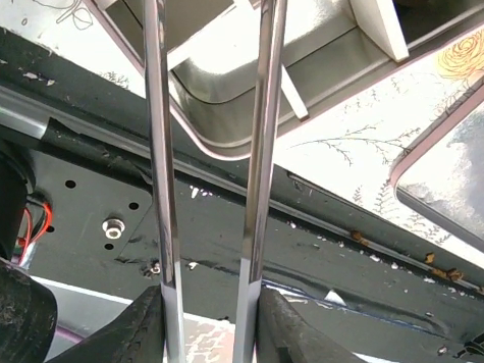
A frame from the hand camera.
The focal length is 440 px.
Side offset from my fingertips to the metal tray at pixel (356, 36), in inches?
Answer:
right: 2.7
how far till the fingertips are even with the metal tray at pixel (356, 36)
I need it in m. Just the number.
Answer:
0.126
